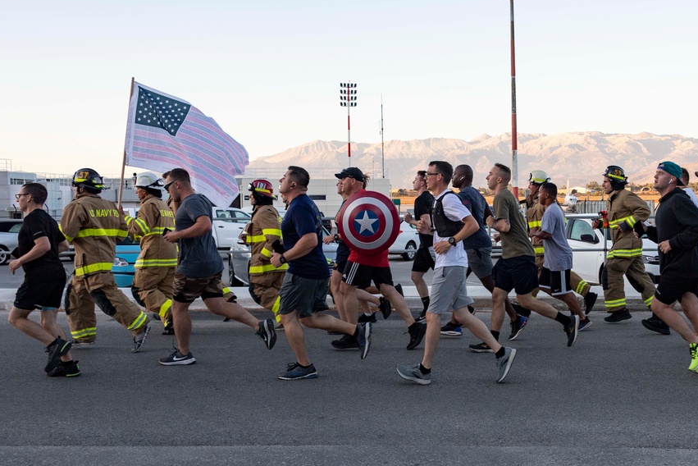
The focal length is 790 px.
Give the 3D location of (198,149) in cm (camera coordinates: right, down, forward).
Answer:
(-218, -121, 1154)

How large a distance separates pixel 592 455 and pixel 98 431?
3004 mm

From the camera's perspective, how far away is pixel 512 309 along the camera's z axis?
861cm

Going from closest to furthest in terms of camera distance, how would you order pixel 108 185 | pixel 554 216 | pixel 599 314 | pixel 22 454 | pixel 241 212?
1. pixel 22 454
2. pixel 554 216
3. pixel 599 314
4. pixel 241 212
5. pixel 108 185

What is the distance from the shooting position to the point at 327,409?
554cm

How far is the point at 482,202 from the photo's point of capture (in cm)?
788

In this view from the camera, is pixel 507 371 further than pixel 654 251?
No

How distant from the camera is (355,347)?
26.2ft

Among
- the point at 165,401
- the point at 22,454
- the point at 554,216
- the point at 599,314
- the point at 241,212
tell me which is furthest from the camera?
the point at 241,212

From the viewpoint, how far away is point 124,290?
40.2 ft

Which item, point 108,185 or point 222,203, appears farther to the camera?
point 108,185

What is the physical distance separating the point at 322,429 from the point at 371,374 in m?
1.71

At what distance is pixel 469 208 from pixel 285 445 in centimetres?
373

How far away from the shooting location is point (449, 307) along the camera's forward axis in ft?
20.8

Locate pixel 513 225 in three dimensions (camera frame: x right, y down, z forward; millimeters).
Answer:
(1627, -77, 7810)

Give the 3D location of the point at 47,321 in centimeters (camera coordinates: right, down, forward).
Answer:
(-267, 78, 708)

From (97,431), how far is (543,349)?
4456 mm

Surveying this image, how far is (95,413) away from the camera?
5.50 metres

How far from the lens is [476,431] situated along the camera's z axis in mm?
4949

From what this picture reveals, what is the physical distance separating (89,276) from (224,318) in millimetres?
2646

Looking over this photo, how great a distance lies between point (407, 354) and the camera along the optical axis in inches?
300

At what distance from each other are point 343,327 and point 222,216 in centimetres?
1766

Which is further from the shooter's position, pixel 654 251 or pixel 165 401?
pixel 654 251
